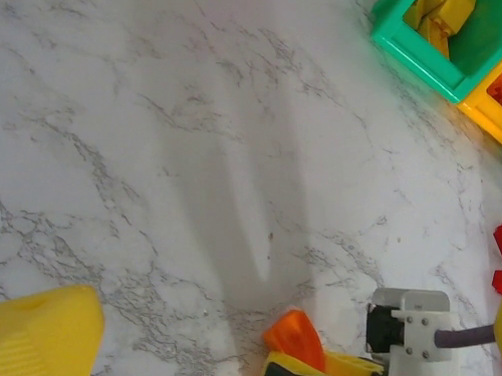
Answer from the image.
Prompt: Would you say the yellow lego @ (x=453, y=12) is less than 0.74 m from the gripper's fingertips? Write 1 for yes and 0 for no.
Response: 1

